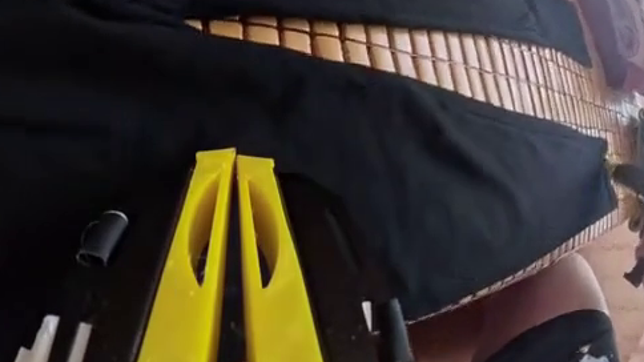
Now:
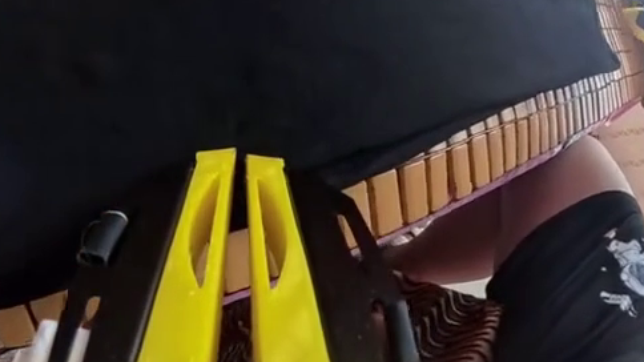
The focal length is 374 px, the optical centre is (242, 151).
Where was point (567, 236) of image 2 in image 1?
[545, 345]
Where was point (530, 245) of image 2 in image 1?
[511, 349]
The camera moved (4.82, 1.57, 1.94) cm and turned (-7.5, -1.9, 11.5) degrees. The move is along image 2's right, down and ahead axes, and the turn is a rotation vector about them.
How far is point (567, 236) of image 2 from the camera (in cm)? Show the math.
Match in image 1: (545, 345)
Lens distortion: too large to triangulate
Depth by eye: about 28.4 cm
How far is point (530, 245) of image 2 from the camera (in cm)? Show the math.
Match in image 1: (511, 349)
Lens distortion: too large to triangulate
Depth by eye: about 31.0 cm
